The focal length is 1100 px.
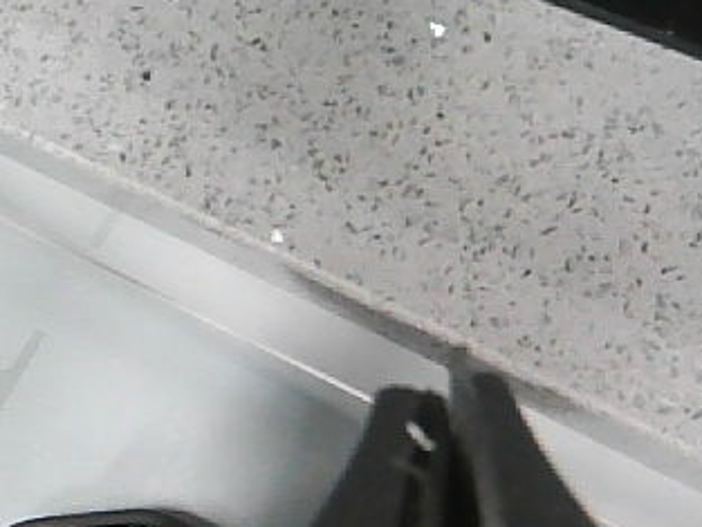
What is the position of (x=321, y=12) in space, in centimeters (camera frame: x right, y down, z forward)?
(-0.7, -6.3, 27.5)

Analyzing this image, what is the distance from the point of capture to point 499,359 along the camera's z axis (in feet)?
0.799

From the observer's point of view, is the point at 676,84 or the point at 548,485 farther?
the point at 676,84

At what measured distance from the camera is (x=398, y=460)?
9.6 centimetres

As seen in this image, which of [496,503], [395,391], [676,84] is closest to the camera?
[496,503]

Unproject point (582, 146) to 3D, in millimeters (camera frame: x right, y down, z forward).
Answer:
(54, -27, 254)

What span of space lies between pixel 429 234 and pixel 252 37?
2.73 inches

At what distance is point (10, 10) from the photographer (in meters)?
0.288

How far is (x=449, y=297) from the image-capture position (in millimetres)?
249

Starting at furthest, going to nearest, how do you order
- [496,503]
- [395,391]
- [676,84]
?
[676,84]
[395,391]
[496,503]

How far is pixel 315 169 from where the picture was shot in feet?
0.862

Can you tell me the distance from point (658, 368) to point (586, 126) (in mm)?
59

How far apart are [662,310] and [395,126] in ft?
0.247

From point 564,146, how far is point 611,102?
0.63 inches

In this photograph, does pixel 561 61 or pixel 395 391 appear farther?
pixel 561 61

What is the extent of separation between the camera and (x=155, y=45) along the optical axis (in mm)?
279

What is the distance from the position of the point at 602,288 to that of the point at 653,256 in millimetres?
14

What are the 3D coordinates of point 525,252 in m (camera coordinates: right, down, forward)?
(0.040, -0.002, 0.249)

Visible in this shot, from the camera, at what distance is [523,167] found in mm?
254

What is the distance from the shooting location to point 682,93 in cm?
25.4

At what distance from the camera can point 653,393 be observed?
0.772 feet

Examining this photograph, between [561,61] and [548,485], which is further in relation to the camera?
[561,61]

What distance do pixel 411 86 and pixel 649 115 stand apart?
57 millimetres
